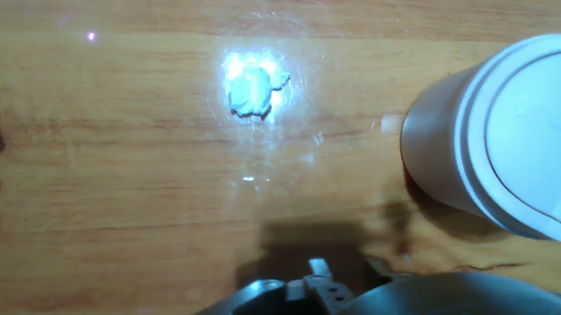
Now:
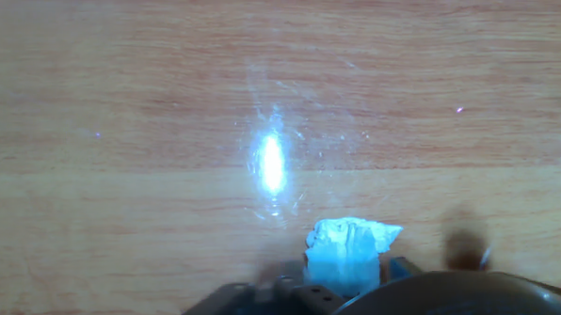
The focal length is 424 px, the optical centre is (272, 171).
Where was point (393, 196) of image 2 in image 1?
[290, 55]
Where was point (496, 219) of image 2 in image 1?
[352, 72]
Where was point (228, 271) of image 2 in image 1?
[184, 99]
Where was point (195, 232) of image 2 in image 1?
[163, 74]
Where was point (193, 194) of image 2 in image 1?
[161, 48]
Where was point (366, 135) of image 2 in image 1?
[275, 14]
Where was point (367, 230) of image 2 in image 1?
[268, 72]
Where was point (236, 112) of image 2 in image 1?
out of view
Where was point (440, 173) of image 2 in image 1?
[320, 41]
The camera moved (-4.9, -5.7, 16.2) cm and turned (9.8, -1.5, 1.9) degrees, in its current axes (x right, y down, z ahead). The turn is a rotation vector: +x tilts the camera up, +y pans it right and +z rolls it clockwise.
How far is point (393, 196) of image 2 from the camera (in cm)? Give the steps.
Match in image 1: (290, 55)
Lens distortion: small
With the camera's turn undone = (290, 55) rotated by (-9.8, 1.5, -1.9) degrees = (298, 129)
Parallax in x = 298 - 393 = -95 px
Pixels from centre = 298 - 272 = 26 px
Depth = (focal length · move right - pixels from centre · move ahead) / parallax = (424 · (-4.9) - 26 · 16.2) / (-95) = (-2077.6 - 421.2) / (-95) = -2498.8 / (-95) = 26.3 cm
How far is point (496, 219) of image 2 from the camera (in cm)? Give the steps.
Match in image 1: (352, 72)
Lens distortion: small
With the camera's turn undone = (352, 72) rotated by (-9.8, 1.5, -1.9) degrees = (359, 143)
Parallax in x = 359 - 496 = -137 px
Pixels from centre = 359 - 272 = 87 px
Depth = (focal length · move right - pixels from centre · move ahead) / parallax = (424 · (-4.9) - 87 · 16.2) / (-137) = (-2077.6 - 1409.4) / (-137) = -3487 / (-137) = 25.5 cm
